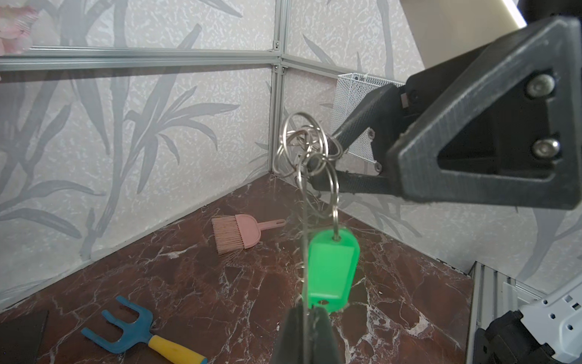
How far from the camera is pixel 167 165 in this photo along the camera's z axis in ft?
2.239

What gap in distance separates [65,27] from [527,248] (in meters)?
1.053

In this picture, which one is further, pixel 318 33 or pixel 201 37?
pixel 318 33

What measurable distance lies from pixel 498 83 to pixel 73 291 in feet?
2.274

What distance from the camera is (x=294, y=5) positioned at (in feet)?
2.485

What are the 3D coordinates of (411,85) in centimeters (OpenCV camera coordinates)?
(7.1, -5.3, 14.2)

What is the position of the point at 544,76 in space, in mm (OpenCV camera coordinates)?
(88, -34, 81)

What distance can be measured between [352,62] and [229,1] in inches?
14.00

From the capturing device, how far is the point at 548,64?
0.079 m

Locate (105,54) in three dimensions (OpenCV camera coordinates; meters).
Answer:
(-0.326, -0.211, 0.463)

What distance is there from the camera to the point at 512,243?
60.3cm

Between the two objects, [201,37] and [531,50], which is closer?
[531,50]

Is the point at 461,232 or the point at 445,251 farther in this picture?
the point at 445,251

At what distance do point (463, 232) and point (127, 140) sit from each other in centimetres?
87.1

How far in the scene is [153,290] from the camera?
0.529m

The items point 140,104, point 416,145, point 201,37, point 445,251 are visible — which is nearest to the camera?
point 416,145

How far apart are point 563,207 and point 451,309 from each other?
58.2cm

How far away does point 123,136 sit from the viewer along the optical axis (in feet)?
1.894

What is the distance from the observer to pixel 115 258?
587 millimetres

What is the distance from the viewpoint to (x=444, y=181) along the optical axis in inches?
3.12

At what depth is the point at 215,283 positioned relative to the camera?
0.553m

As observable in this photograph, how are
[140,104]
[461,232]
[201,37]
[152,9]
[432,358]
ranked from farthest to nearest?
[461,232] → [201,37] → [140,104] → [152,9] → [432,358]

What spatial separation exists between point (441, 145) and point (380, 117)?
7.5 centimetres
